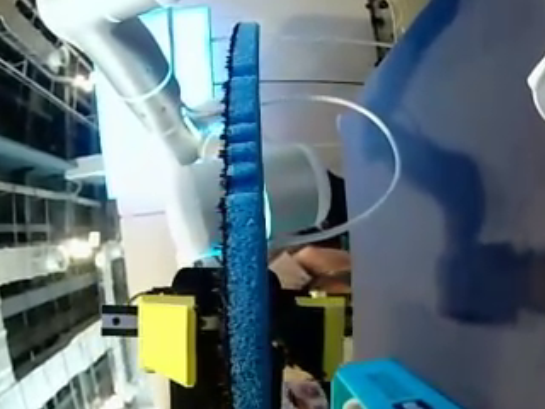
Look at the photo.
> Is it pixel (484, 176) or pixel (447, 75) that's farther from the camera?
pixel (447, 75)
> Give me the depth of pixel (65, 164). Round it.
5.8 metres
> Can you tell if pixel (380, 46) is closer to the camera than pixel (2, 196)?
yes
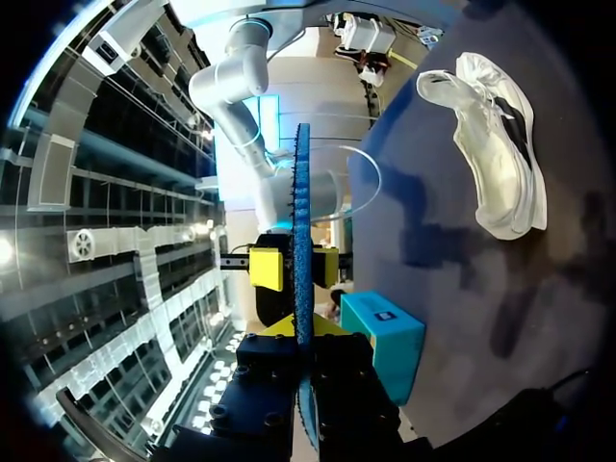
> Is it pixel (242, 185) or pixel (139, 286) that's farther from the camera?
pixel (139, 286)
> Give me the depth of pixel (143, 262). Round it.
3.5 metres
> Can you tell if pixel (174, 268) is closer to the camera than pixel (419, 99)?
no
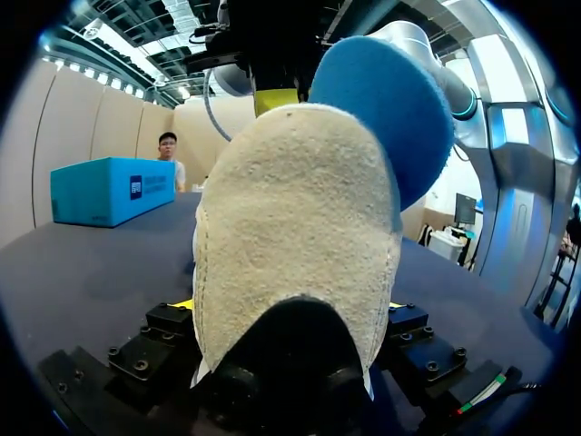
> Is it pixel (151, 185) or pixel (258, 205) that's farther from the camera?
pixel (151, 185)
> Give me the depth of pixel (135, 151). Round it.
1.8 metres
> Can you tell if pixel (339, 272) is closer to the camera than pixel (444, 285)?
yes
